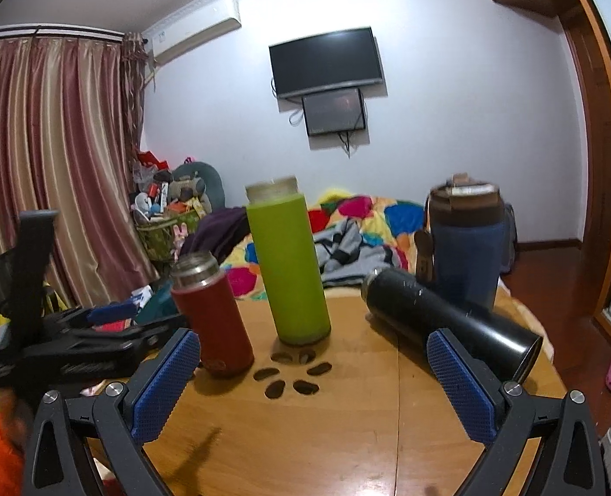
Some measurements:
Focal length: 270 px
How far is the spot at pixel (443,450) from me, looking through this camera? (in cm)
13 centimetres

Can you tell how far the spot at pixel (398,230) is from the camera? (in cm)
91 centimetres

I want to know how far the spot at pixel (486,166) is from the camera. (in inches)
62 inches

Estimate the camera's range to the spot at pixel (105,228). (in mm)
1566 millimetres

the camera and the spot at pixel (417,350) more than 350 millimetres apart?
No

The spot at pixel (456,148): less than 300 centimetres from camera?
Yes

